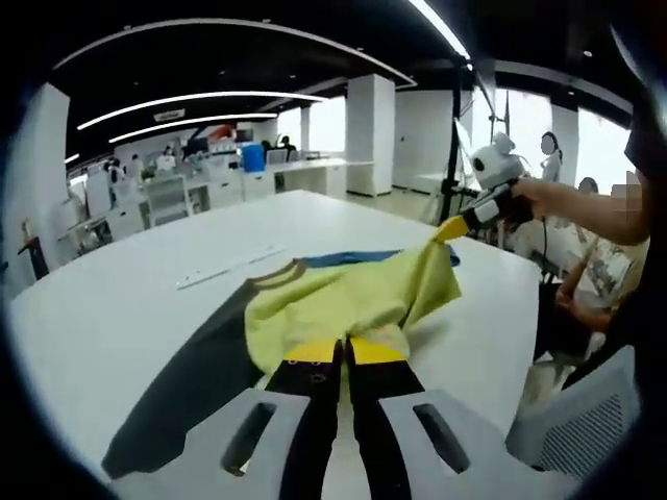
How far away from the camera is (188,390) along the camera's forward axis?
180 millimetres

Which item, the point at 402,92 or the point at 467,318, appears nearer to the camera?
the point at 467,318

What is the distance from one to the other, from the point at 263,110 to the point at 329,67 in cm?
347.4

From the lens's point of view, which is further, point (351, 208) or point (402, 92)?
point (402, 92)

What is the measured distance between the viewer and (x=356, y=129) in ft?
13.818

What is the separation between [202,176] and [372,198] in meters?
3.109

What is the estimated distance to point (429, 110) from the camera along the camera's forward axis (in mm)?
4096

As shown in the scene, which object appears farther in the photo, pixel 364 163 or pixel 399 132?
pixel 399 132

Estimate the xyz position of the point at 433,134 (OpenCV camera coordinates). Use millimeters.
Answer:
(2014, -2479, 4244)

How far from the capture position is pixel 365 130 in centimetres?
408.2

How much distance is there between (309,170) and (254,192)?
1190 mm

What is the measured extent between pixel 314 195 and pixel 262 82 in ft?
15.643

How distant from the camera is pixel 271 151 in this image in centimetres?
370.4

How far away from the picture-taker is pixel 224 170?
6.646 feet

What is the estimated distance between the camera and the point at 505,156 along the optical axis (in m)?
0.230

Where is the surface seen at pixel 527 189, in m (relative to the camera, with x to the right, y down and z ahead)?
(0.263, -0.080, 0.226)

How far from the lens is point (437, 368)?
238mm

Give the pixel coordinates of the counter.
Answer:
[125,313]
